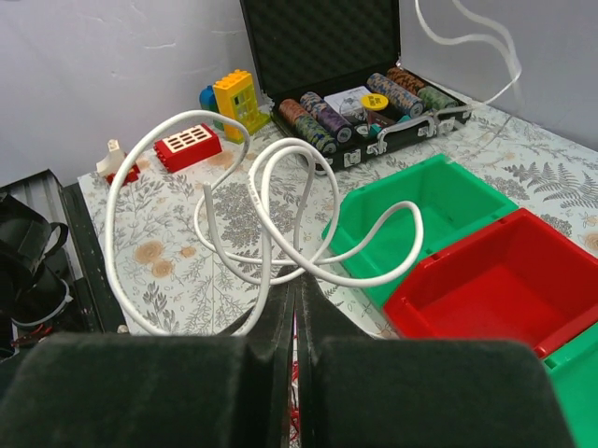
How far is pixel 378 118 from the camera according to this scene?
0.64 metres

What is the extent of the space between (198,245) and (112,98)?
1.175 ft

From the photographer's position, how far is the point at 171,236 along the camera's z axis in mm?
514

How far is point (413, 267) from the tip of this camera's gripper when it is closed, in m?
0.23

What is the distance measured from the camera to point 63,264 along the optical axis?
1.614 ft

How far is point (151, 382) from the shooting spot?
32mm

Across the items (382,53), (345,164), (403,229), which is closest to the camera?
(403,229)

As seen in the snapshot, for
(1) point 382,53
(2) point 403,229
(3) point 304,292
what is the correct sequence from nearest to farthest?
1. (3) point 304,292
2. (2) point 403,229
3. (1) point 382,53

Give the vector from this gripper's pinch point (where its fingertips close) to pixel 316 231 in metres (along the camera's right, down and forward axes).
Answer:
(0.024, -0.014, 0.345)

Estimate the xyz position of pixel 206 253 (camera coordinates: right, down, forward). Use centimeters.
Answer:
(-12.2, 3.3, 48.5)

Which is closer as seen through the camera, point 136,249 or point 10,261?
point 10,261

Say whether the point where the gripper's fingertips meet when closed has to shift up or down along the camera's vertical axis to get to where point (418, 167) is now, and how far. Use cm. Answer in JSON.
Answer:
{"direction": "up", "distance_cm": 9.3}

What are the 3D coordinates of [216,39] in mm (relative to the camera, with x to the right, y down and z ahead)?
(-159, -361, 698)

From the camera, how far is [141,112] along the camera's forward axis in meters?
0.69

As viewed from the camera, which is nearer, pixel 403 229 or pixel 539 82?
pixel 403 229

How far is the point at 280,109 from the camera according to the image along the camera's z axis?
0.66 meters

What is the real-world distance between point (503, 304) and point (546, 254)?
0.07 metres

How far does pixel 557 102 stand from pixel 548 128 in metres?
0.05

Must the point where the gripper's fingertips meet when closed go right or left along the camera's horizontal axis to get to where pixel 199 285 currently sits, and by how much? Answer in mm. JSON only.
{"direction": "left", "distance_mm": 121}

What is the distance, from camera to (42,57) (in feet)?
1.85

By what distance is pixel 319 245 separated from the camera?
1.567ft

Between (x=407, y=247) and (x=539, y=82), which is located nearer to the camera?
(x=407, y=247)

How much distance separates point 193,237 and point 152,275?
7.6 centimetres

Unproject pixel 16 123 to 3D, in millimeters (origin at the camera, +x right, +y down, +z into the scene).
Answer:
(-459, -170, 588)

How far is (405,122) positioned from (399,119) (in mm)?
91

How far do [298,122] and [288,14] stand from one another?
0.644 ft

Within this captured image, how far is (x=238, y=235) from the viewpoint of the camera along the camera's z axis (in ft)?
1.65
